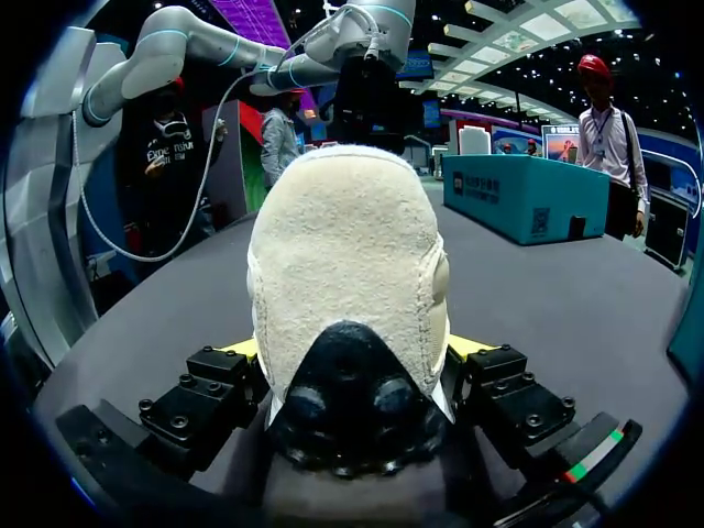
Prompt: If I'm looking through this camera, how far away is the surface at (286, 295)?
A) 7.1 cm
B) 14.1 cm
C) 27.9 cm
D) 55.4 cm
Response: A

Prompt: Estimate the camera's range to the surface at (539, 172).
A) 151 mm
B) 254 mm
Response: B

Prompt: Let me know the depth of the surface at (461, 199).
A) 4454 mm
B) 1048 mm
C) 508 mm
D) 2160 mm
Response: C

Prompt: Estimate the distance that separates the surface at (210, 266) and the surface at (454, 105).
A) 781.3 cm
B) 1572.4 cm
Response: A

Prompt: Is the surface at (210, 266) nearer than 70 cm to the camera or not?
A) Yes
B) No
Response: A

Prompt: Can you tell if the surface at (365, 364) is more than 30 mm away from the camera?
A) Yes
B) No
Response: A

